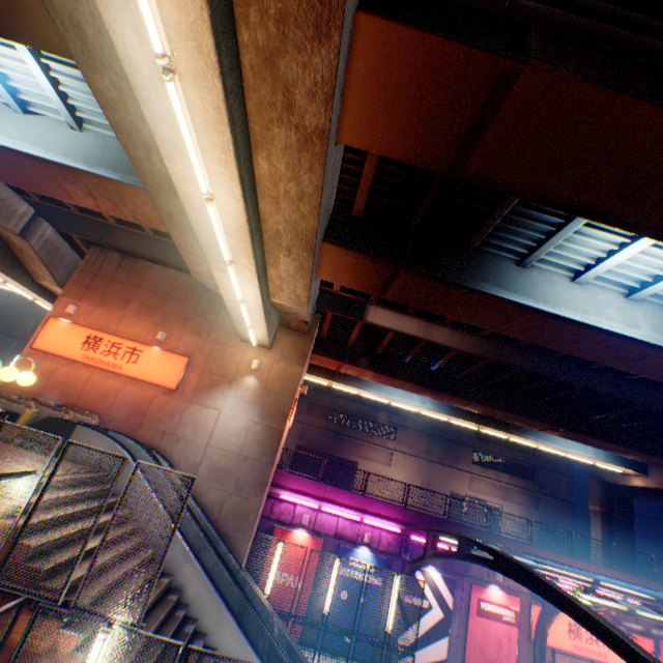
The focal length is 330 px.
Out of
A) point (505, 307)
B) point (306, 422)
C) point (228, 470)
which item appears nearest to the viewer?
point (505, 307)

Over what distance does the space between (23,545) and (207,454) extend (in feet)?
28.2

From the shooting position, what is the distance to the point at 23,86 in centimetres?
933

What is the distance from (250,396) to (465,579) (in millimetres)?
15048

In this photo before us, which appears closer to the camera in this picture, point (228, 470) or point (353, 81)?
point (353, 81)

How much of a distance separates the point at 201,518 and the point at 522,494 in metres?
40.5

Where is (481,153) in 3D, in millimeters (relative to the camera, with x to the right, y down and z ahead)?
(2688, -3191, 5953)

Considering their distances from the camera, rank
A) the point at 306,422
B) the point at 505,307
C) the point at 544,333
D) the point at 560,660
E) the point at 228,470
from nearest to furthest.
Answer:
the point at 505,307
the point at 544,333
the point at 228,470
the point at 560,660
the point at 306,422

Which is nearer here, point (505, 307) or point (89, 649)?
point (89, 649)

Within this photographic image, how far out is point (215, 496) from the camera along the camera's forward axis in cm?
1383

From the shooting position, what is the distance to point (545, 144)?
5516mm

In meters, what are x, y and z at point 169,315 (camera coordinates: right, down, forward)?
(-7.94, -0.79, 16.23)

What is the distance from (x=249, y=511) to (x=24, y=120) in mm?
15410

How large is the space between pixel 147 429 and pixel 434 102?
15436mm

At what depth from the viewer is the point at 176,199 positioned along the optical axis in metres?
8.20

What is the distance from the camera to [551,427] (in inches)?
813

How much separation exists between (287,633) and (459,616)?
398 inches

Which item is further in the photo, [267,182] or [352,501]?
[352,501]

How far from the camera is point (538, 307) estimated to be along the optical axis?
974cm

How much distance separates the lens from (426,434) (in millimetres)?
40500

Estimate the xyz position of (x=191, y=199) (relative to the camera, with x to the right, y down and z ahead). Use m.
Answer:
(-2.97, -2.80, 7.02)

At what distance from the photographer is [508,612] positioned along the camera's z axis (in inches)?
676

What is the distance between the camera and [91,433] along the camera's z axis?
10.2m
